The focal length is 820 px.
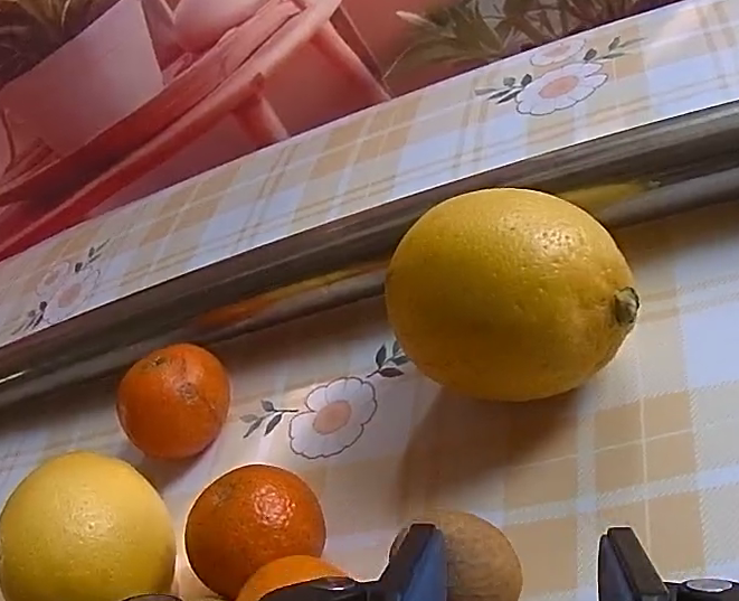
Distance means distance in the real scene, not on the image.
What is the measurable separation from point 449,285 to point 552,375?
3.5 centimetres

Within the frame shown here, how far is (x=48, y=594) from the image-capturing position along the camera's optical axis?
0.219 meters

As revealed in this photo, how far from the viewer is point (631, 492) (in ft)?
0.641

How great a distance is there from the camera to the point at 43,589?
0.720 feet

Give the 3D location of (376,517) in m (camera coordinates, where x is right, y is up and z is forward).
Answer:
(0.001, -0.061, 0.233)

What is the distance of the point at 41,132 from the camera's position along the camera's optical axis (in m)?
0.699

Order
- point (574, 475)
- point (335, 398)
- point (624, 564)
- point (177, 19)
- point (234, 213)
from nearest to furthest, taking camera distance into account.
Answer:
point (624, 564) < point (574, 475) < point (335, 398) < point (234, 213) < point (177, 19)

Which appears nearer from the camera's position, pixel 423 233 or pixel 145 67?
pixel 423 233

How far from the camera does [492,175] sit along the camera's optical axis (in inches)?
10.52

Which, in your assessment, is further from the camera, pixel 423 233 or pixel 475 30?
pixel 475 30

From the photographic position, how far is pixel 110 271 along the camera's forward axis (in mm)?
451

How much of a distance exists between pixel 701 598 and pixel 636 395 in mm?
127

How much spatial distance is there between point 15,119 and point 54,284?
0.925ft

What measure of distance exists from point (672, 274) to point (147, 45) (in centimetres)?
58.4

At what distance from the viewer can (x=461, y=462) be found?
0.231m

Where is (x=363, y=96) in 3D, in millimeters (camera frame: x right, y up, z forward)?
(-9, 198, 804)

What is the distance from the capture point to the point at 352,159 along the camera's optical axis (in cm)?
39.6

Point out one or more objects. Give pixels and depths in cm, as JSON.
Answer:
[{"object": "brown longan", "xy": [480, 567], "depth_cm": 18.4}, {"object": "lemon", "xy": [507, 294], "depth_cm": 20.2}]
